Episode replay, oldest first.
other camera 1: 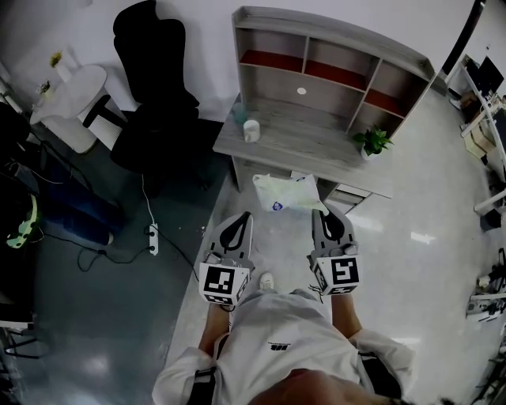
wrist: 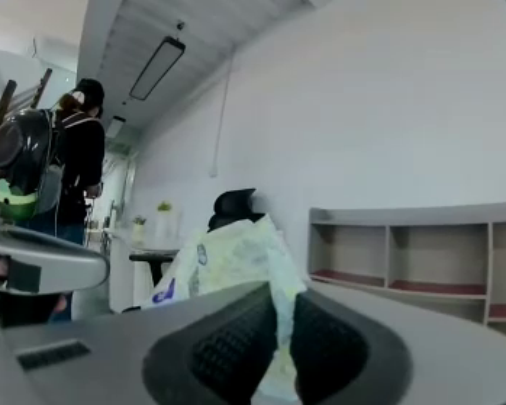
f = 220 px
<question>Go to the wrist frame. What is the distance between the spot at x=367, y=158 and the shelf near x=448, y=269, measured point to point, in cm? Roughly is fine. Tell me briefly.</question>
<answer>That's roughly 52 cm.</answer>
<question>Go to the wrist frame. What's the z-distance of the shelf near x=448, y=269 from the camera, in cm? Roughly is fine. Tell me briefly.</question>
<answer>Close to 56 cm.</answer>
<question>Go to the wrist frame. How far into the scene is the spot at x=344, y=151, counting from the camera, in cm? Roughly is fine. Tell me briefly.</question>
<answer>About 91 cm from the camera.</answer>
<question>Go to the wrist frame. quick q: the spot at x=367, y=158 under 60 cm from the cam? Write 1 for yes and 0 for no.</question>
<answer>0</answer>
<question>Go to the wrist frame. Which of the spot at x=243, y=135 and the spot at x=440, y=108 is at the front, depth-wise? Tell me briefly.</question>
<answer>It's the spot at x=440, y=108.</answer>
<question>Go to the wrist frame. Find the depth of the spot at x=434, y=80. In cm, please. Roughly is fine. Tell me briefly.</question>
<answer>Close to 61 cm.</answer>
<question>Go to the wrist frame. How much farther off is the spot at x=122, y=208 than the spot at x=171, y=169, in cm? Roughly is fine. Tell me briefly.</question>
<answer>199 cm, approximately.</answer>
